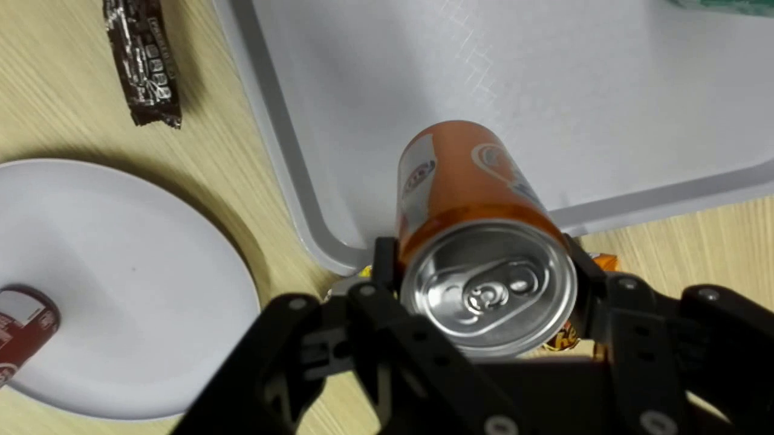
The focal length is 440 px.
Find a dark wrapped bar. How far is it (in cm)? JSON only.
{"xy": [146, 67], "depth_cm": 27.4}
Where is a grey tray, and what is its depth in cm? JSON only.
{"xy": [544, 121], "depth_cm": 32.4}
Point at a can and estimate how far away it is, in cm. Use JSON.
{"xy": [462, 176], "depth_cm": 15.8}
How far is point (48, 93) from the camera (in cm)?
30.6
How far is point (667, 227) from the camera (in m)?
0.373
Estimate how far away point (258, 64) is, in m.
0.291
